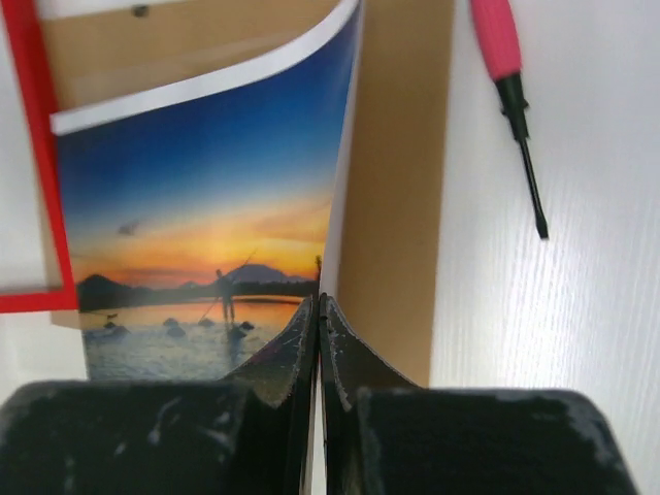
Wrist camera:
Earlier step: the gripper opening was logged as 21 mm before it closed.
Which is further into the scene, the pink-handled screwdriver at (509, 93) or point (341, 270)? -> Point (341, 270).
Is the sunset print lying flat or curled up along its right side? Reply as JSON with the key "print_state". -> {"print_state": "curled up"}
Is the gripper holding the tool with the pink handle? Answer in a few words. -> No, it is not.
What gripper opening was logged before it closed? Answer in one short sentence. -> The logged gripper opening was 21 mm.
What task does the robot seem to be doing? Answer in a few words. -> Handling a printed photo, perhaps for framing
